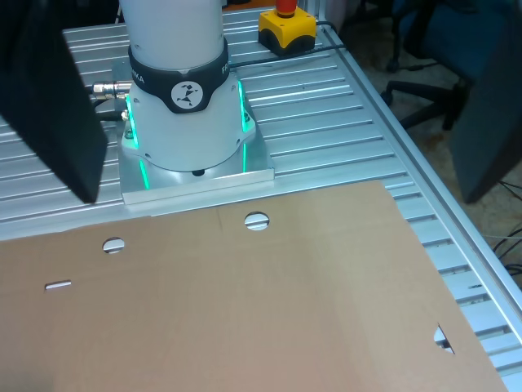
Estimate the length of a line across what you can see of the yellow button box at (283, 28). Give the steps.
Real size ≈ 10.5 cm
Opposite edges: (258, 28), (316, 28)
Apparent size = 316 − 258 = 58 px
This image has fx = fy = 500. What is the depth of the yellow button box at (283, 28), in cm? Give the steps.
Depth = focal length × real size / apparent size = 500 × 10.5 / 58 = 90.5 cm
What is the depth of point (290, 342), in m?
0.509
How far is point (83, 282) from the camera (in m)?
0.558
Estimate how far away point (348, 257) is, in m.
0.588
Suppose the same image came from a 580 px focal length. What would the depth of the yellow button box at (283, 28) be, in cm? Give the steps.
Depth = focal length × real size / apparent size = 580 × 10.5 / 58 = 105.0 cm
